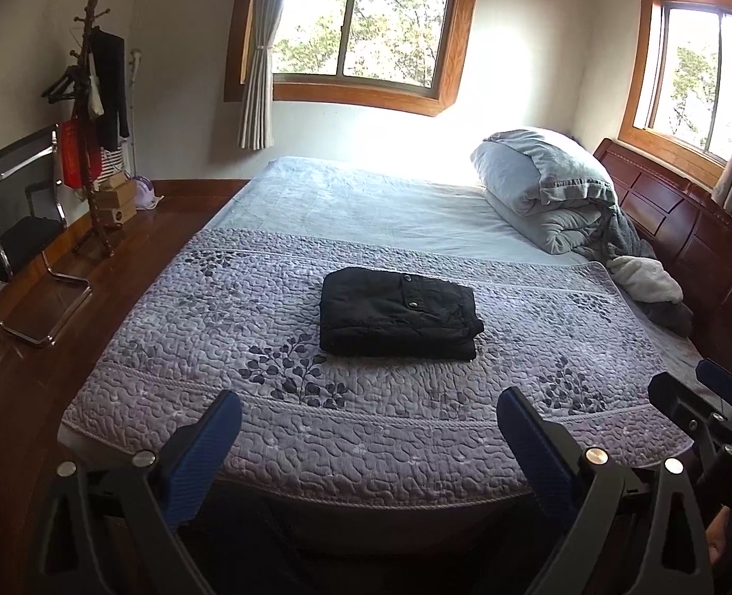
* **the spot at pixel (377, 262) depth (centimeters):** 95.7
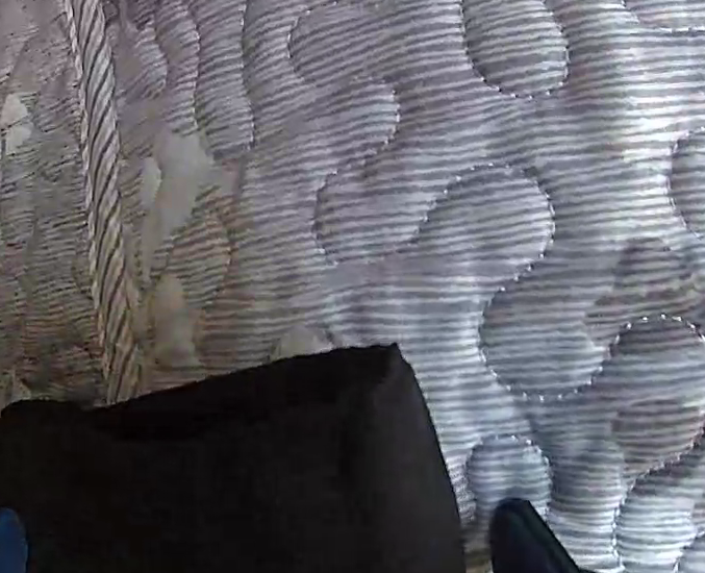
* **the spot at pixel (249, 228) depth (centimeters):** 12.5
